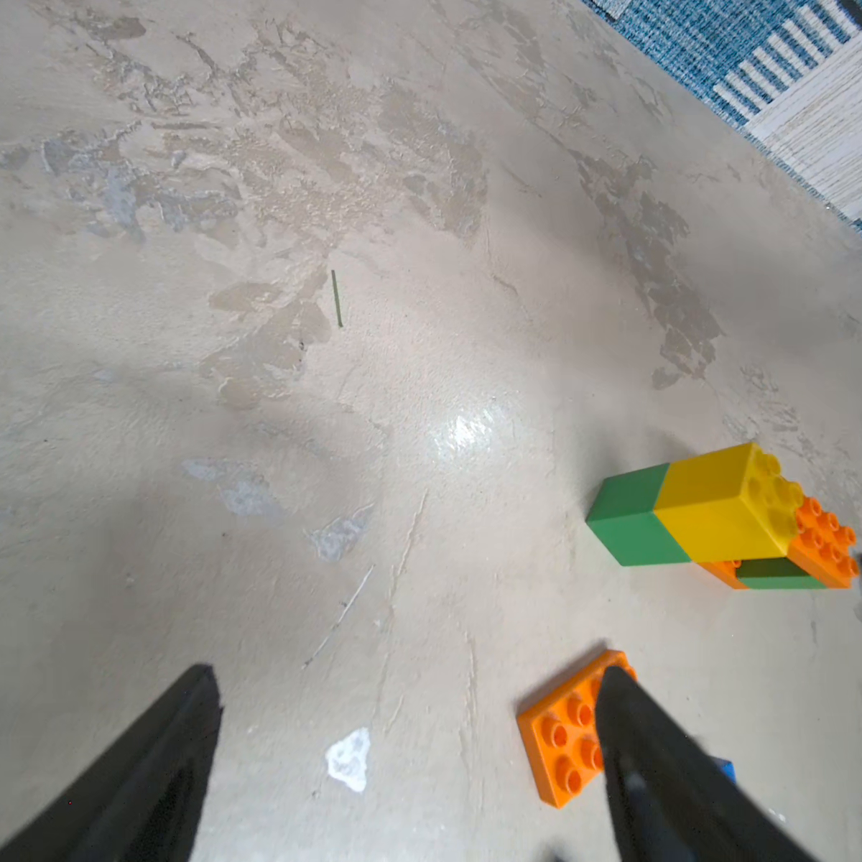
The left/right gap between the gripper fingers and the yellow brick at (x=728, y=504) measures 12.7 cm right.
The arm's lateral step to align the jaws with the green brick at (x=623, y=522) is 10.1 cm right.
